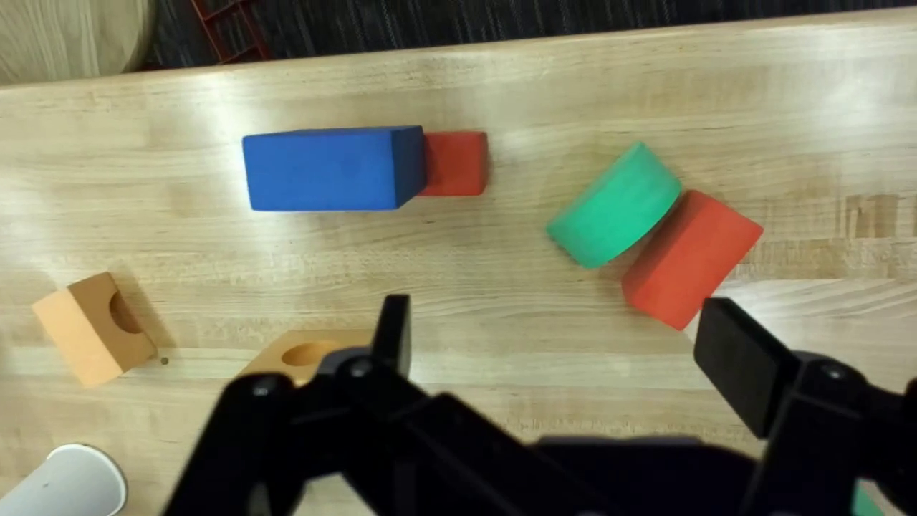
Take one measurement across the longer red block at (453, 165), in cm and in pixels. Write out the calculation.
Physical size ≈ 3.7 cm
Edge pixels: (453, 132), (453, 196)
Apparent size = 196 - 132 = 64 px
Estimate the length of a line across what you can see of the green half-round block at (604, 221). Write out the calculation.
Physical size ≈ 7.7 cm
Edge pixels: (569, 255), (664, 165)
Apparent size = √((664 - 569)² + (255 - 165)²) = 131 px
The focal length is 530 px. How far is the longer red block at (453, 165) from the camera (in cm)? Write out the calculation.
Depth = focal length × physical size / apparent size = 530 × 3.7 / 64 = 30.6 cm
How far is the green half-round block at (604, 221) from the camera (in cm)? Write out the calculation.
Depth = focal length × physical size / apparent size = 530 × 7.7 / 131 = 31.2 cm
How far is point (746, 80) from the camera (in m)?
0.31
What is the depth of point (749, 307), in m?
0.34
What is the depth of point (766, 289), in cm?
34.0
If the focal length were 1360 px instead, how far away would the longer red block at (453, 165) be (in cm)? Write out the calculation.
Depth = focal length × physical size / apparent size = 1360 × 3.7 / 64 = 78.6 cm
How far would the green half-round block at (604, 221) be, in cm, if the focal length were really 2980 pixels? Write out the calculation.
Depth = focal length × physical size / apparent size = 2980 × 7.7 / 131 = 175.2 cm
